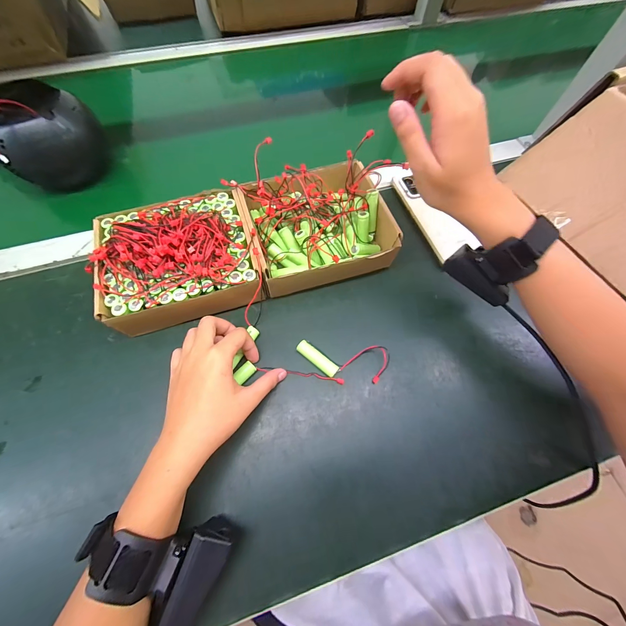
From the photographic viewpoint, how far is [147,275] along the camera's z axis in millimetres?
285

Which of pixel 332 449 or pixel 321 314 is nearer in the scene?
pixel 332 449

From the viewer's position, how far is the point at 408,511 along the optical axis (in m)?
0.251

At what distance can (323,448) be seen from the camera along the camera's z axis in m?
0.272

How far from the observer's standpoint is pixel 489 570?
335mm

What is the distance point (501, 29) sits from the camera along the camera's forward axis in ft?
2.573

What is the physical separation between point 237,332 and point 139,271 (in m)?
0.120

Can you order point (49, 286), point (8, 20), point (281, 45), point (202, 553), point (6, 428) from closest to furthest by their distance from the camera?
1. point (202, 553)
2. point (6, 428)
3. point (49, 286)
4. point (8, 20)
5. point (281, 45)

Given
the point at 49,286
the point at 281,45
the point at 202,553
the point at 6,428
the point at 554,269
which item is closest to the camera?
the point at 202,553

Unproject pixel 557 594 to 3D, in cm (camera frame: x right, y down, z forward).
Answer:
(68.9, 79.4, 78.2)

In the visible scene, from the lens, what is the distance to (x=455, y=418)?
0.938 ft

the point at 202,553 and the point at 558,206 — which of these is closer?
the point at 202,553

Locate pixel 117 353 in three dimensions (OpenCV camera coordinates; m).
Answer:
(-0.219, 0.046, 0.311)

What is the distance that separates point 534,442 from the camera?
28.3 centimetres

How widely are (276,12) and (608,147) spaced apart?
66.2 cm

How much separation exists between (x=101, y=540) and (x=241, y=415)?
11.9 cm

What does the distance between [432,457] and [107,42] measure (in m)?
1.237

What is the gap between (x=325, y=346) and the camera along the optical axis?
0.313 metres

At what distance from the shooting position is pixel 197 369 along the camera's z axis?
9.46 inches

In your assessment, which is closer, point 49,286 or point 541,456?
point 541,456

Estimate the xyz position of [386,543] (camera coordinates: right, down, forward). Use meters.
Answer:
(0.064, 0.199, 0.239)

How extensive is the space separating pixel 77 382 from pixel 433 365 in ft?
1.273

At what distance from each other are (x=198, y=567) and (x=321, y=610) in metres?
0.214
